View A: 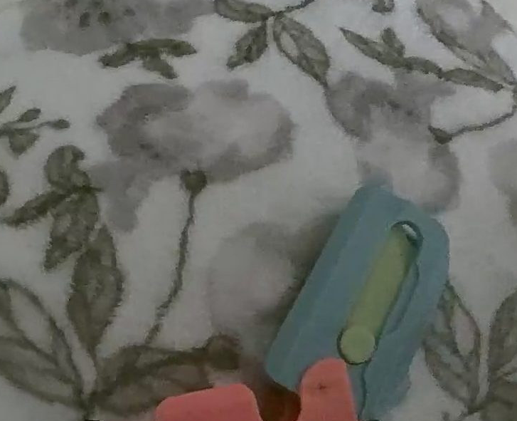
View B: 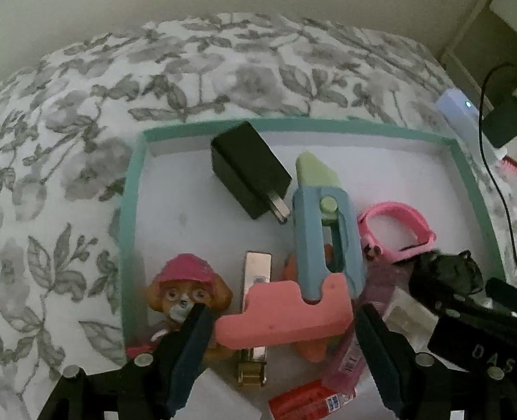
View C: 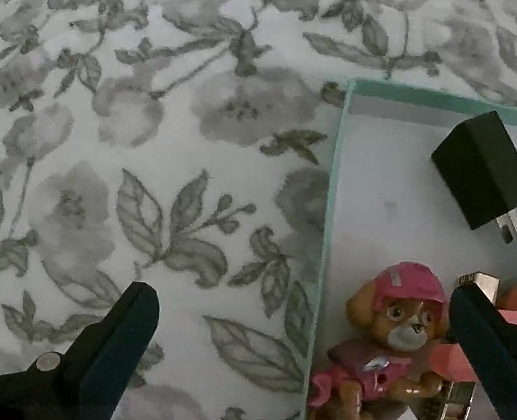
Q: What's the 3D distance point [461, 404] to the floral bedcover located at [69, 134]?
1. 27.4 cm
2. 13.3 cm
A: 1. 27.4 cm
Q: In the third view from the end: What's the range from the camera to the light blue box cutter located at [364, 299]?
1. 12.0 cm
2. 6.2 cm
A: 1. 12.0 cm
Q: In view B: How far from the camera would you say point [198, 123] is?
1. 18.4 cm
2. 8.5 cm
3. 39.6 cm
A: 1. 18.4 cm
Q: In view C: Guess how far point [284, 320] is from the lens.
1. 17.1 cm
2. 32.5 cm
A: 1. 17.1 cm
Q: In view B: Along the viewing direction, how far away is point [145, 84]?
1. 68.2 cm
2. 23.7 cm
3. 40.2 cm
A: 2. 23.7 cm
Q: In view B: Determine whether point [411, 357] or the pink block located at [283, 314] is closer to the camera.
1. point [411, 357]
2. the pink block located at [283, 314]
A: 1. point [411, 357]
